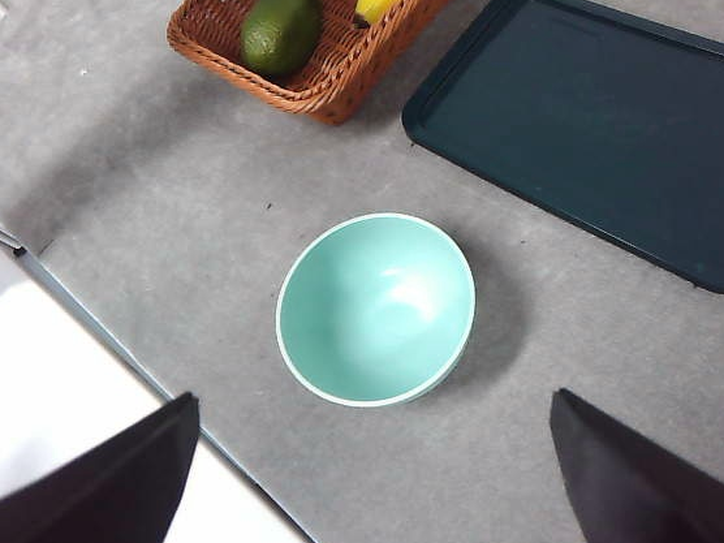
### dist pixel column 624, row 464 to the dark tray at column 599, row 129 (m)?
0.354 metres

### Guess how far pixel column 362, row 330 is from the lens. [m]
0.390 metres

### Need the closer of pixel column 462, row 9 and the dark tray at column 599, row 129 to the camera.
the dark tray at column 599, row 129

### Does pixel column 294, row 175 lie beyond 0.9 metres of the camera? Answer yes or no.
no

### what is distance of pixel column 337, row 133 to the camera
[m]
0.473 metres

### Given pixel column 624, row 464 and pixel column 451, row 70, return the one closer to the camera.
pixel column 624, row 464

